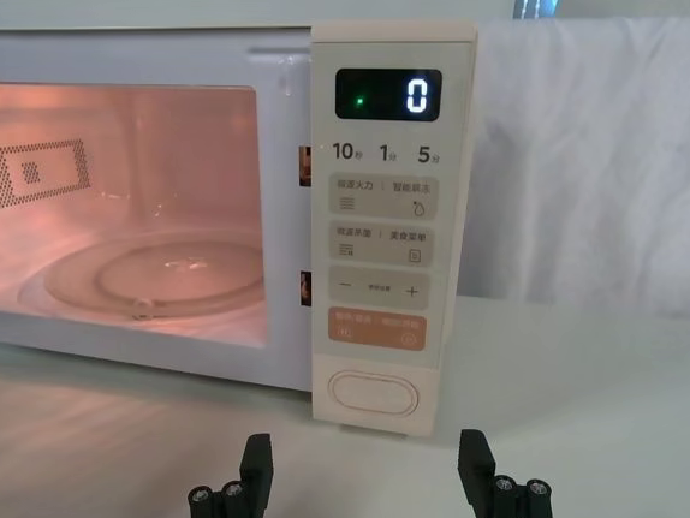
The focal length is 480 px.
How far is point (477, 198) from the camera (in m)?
0.60
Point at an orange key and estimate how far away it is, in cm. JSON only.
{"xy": [376, 328], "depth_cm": 28.3}
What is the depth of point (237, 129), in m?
0.59
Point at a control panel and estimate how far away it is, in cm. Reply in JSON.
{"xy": [391, 227], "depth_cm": 25.9}
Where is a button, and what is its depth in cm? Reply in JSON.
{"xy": [370, 392], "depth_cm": 30.1}
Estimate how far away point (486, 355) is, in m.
0.43
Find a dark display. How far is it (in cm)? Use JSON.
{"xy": [388, 95], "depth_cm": 23.4}
